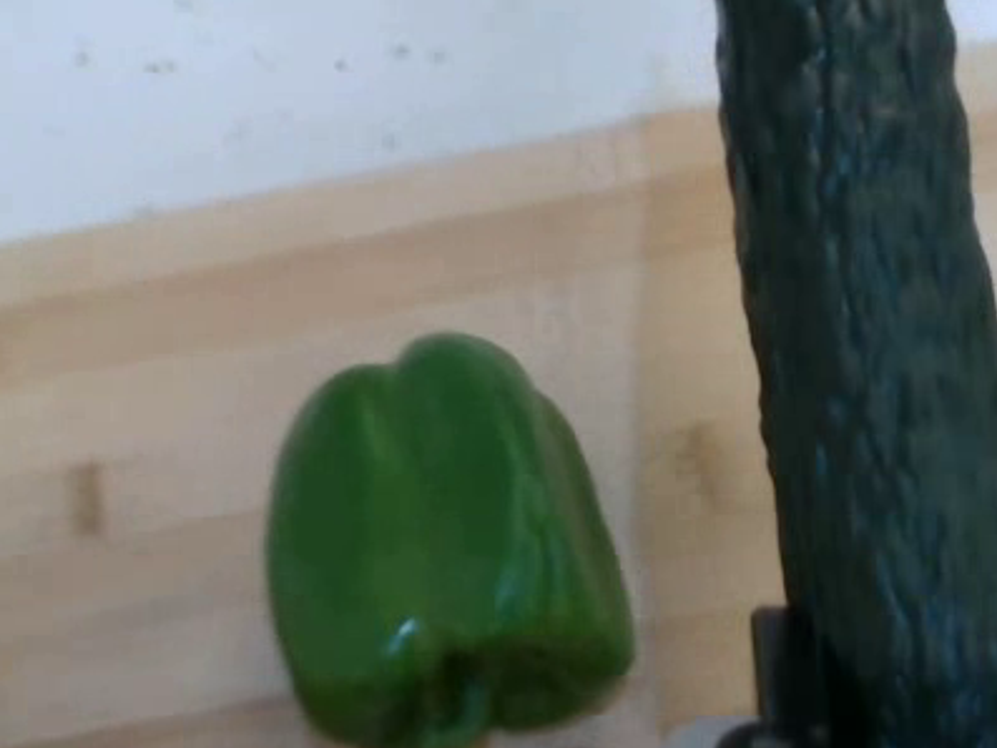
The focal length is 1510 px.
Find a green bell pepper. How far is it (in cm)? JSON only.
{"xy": [440, 558], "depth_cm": 30.4}
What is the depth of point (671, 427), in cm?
38.2
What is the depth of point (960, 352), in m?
0.164
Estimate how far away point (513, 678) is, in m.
0.321
